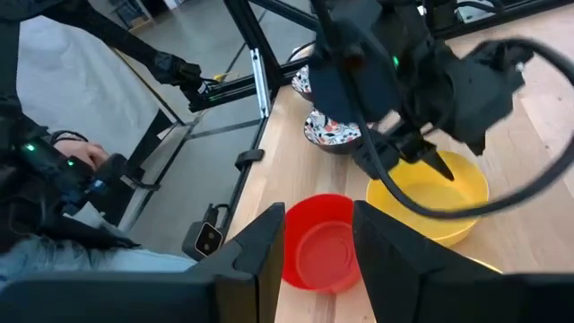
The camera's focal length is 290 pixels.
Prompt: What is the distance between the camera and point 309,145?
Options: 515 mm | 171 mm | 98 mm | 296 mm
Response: 515 mm

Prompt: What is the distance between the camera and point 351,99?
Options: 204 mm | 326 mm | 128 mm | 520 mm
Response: 204 mm

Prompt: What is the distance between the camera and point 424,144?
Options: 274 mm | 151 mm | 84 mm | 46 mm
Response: 274 mm

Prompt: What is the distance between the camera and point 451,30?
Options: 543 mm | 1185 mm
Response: 543 mm

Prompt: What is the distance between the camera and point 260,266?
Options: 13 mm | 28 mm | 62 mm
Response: 62 mm

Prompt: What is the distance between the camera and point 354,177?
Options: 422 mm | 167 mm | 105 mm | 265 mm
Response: 422 mm

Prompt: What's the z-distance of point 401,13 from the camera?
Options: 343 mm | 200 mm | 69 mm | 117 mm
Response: 200 mm

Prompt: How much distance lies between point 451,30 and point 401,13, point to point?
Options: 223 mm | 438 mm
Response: 438 mm

